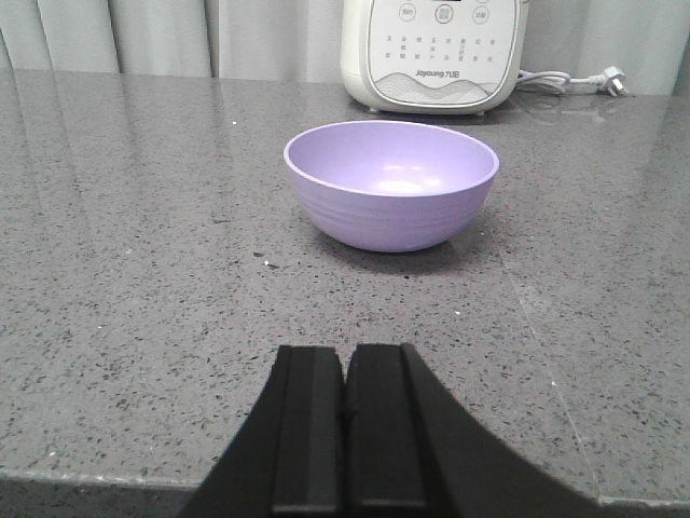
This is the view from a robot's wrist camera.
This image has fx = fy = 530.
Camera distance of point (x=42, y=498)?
Around 20.2 cm
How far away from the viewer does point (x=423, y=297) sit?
Around 30.2 cm
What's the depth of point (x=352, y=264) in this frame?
Around 33.0 cm
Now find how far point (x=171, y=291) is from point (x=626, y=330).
Around 24.6 cm
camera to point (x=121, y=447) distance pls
Around 21.0 cm
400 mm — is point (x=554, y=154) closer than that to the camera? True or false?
False
